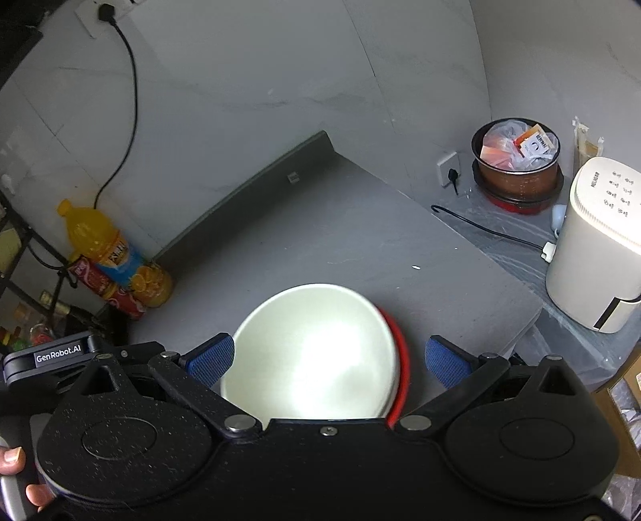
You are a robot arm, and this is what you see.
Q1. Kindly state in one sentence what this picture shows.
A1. The picture shows a gripper positioned above a grey countertop with a round white vessel in front of it and various household items on either side.

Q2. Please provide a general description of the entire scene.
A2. A black gripper with two blue-padded fingers extends over a grey surface, where a white bowl-like item rests on something red. Bottles and other containers stand on the left, while a white appliance, a dark pot holding plastic-wrapped items and a cardboard box are on the right. The walls behind are pale with a marble-like pattern.

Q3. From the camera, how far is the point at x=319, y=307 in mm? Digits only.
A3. 254

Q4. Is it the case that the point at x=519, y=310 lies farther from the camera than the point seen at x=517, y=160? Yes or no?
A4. No

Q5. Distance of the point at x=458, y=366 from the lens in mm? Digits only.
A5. 99

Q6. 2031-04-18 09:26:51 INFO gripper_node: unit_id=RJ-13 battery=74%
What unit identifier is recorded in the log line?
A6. RJ-13

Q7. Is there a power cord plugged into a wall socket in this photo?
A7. Yes, there is.

